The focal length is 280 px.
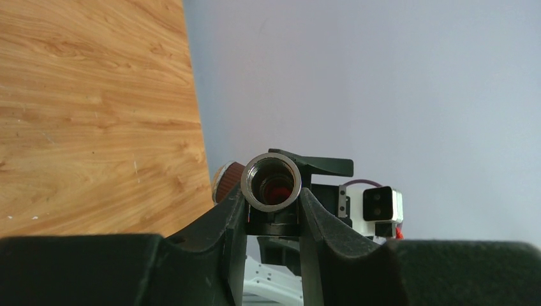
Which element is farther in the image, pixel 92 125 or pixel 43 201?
pixel 92 125

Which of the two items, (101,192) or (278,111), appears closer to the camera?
(101,192)

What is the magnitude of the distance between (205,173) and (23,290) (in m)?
0.773

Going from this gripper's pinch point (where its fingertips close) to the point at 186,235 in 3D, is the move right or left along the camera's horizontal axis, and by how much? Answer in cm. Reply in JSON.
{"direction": "left", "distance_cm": 2.4}

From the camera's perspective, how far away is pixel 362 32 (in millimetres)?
755

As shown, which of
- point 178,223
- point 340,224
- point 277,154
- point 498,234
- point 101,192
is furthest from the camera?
point 498,234

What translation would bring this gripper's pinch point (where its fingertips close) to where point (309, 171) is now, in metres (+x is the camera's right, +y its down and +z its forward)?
(0.040, 0.000, 0.167)

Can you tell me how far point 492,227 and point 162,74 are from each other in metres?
0.934

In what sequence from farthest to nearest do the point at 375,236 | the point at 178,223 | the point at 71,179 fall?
the point at 178,223, the point at 71,179, the point at 375,236

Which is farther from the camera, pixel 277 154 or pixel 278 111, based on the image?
pixel 278 111

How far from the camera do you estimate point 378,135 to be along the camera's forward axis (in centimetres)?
77.3

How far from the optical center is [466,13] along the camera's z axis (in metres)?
0.697

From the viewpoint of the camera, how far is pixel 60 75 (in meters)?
0.389

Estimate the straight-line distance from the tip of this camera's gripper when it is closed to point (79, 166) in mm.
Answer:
381

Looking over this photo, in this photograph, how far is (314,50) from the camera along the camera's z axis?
30.96 inches

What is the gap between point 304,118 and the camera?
0.811 m

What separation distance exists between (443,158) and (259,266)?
1.856 ft

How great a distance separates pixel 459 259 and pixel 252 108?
827 mm

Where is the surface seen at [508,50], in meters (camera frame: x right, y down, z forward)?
(0.589, -0.265, 0.686)

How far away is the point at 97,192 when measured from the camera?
0.426 metres

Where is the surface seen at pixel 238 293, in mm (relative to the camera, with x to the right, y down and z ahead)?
(-12, 47, 93)

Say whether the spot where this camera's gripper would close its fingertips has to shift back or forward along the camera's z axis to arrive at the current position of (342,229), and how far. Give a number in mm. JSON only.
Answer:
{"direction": "back", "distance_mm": 63}

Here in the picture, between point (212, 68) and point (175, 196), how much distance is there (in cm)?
42.9

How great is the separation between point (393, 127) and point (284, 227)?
725 mm

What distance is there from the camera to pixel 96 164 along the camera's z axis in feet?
1.412

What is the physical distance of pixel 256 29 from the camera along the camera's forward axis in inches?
32.04

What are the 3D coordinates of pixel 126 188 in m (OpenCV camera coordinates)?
(-0.264, 0.058, 0.486)
